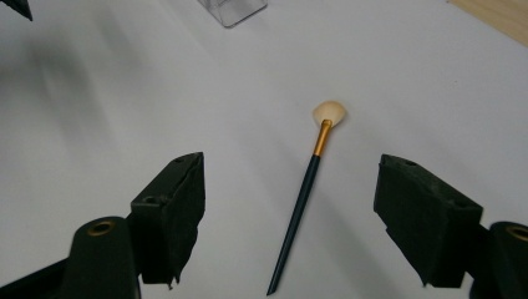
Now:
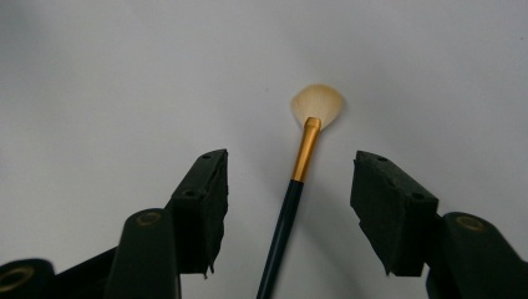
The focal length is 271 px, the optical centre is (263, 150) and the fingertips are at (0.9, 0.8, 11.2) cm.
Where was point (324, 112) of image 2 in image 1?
[333, 116]
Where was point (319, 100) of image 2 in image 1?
[331, 109]
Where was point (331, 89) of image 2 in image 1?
[339, 103]
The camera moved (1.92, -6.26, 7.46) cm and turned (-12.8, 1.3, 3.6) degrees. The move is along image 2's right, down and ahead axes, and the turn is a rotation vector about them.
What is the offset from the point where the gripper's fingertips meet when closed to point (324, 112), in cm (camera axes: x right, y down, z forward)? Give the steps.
Same point in image 1: (333, 116)
Lens distortion: small
Corrected for the turn = (333, 116) rotated by (12.8, -1.3, -3.6) degrees = (326, 48)
Disparity in y = 48 - 112 = -64 px
Pixels from centre = 48 - 150 = -102 px
Depth = (focal length * move down - pixels from centre * move ahead) / disparity = (271 * (-6.26) - (-102) * 7.46) / (-64) = (-1696.46 - (-760.92)) / (-64) = -935.54 / (-64) = 14.6 cm
Right of the camera = (x - centre x) * depth / focal length = (324 - 263) * 14.6 / 271 = 3.3 cm
Down from the camera = (y - centre y) * depth / focal length = (112 - 150) * 14.6 / 271 = -2.0 cm
From the fingertips = (right, down, depth) - fingertips = (3.3, -2.0, 14.6) - (0.9, 0.8, 11.2) = (2.4, -2.8, 3.4) cm
Between the fingers? no
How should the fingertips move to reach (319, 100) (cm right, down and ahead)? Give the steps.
Same point in image 1: (331, 109)
Lens distortion: small
Corrected for the turn = (331, 109) rotated by (12.8, -1.3, -3.6) degrees = (324, 40)
Disparity in y = 40 - 100 = -60 px
Pixels from centre = 40 - 150 = -110 px
Depth = (focal length * move down - pixels from centre * move ahead) / disparity = (271 * (-6.26) - (-110) * 7.46) / (-60) = (-1696.46 - (-820.6)) / (-60) = -875.86 / (-60) = 14.6 cm
Right of the camera = (x - centre x) * depth / focal length = (319 - 263) * 14.6 / 271 = 3.0 cm
Down from the camera = (y - centre y) * depth / focal length = (100 - 150) * 14.6 / 271 = -2.7 cm
From the fingertips = (right, down, depth) - fingertips = (3.0, -2.7, 14.6) - (0.9, 0.8, 11.2) = (2.1, -3.5, 3.4) cm
Between the fingers? no
